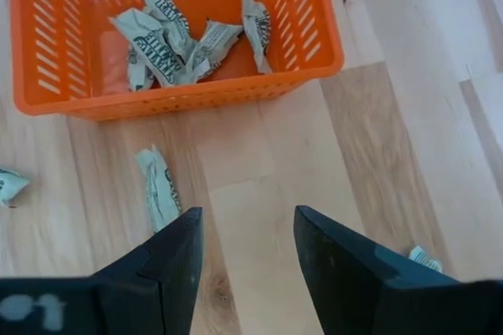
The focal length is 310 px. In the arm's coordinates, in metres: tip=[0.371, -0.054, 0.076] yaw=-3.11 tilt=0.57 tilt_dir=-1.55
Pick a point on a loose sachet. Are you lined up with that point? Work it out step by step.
Loose sachet: pixel (158, 186)
Where the gripper would land: (240, 226)
Error right in the picture ≈ -0.048 m
Error up in the picture ≈ 0.023 m
Picture right, in the arm's axes = (cos(yaw), sin(yaw)) = (cos(-3.11), sin(-3.11)) = (-1.000, -0.032)
Picture up, in the arm's axes = (-sin(yaw), cos(yaw)) = (0.032, -1.000)
Move = error right × picture right + error up × picture up = -0.048 × (-1.000, -0.032) + 0.023 × (0.032, -1.000) = (0.049, -0.021) m
New position = tip + move = (0.371, -0.054) + (0.049, -0.021) = (0.420, -0.075) m
Length of the move = √(0.049² + (-0.021)²) = 0.053 m
Lined up (within 0.02 m)? 0.053 ≥ 0.02, so no
